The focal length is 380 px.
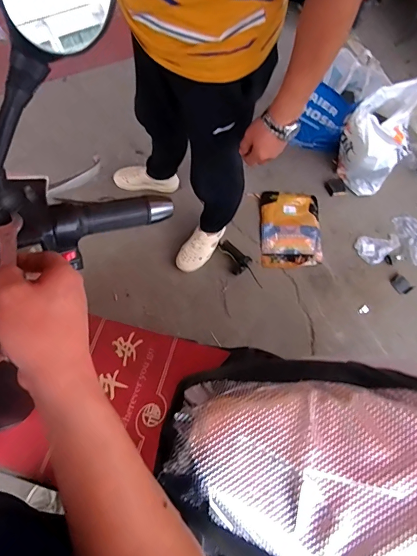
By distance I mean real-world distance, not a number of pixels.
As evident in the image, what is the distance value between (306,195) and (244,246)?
330 mm

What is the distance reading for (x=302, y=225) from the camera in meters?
1.42

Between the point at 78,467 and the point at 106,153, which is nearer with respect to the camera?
the point at 78,467

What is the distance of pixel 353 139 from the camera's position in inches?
49.95

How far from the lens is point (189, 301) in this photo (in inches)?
53.16

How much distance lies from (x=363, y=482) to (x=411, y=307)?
0.98 metres

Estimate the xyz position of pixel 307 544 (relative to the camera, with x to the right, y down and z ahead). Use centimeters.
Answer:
(12.2, 32.8, 47.2)

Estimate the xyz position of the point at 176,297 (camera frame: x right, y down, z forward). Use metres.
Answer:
(-0.111, 0.070, 1.353)

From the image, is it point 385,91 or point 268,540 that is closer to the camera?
point 268,540

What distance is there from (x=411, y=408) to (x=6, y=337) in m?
0.49

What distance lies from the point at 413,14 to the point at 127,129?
1.23 metres

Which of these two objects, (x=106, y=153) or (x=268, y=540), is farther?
(x=106, y=153)

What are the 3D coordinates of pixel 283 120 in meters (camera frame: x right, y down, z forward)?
(0.131, -0.273, 0.665)

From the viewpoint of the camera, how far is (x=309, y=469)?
501 millimetres

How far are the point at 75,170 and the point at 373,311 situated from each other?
124.9 cm

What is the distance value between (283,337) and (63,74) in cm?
136.1

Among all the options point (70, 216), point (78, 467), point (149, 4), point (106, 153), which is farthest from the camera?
point (106, 153)

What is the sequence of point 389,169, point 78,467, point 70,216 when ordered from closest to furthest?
point 78,467
point 70,216
point 389,169

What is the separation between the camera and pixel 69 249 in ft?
1.42

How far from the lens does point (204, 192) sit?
1.04m

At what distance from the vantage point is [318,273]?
54.21 inches

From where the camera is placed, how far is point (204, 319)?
1329 millimetres

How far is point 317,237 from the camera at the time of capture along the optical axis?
1.41 metres
